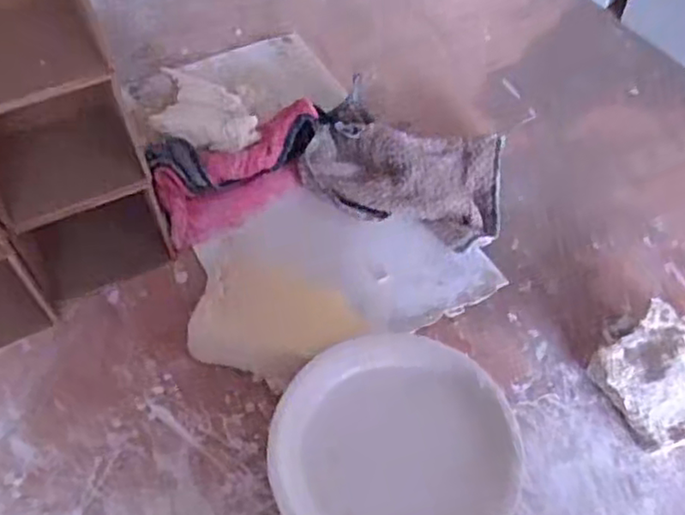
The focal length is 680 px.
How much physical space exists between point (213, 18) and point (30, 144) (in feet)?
1.310

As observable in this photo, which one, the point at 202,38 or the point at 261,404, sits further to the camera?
the point at 202,38

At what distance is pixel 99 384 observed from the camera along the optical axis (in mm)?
569

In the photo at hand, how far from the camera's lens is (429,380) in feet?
1.658

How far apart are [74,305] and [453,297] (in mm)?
338

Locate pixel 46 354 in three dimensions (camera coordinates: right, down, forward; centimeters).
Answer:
(-25.0, 8.1, 58.8)

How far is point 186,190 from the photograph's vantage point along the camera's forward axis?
64.3cm

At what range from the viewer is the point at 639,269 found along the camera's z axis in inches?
24.93

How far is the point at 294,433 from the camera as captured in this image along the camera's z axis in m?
0.484

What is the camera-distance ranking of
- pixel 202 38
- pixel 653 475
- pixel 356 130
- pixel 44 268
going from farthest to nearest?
pixel 202 38, pixel 356 130, pixel 44 268, pixel 653 475

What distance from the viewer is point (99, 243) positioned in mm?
612

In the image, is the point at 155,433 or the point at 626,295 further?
the point at 626,295

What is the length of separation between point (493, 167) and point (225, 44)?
36.5cm

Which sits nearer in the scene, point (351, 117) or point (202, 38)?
point (351, 117)

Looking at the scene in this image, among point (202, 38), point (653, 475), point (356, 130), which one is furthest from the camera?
point (202, 38)

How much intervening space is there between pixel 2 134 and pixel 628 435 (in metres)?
0.526

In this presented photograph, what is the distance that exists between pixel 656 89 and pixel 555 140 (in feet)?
0.526

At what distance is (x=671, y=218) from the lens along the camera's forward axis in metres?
0.659

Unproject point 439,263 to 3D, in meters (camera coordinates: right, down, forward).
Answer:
(0.090, 0.005, 0.627)

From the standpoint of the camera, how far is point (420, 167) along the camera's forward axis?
0.645 meters

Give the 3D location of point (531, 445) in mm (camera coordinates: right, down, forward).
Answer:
(151, 149, 536)

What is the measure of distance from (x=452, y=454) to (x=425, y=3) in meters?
0.618

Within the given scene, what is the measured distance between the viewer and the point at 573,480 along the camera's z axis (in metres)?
0.519
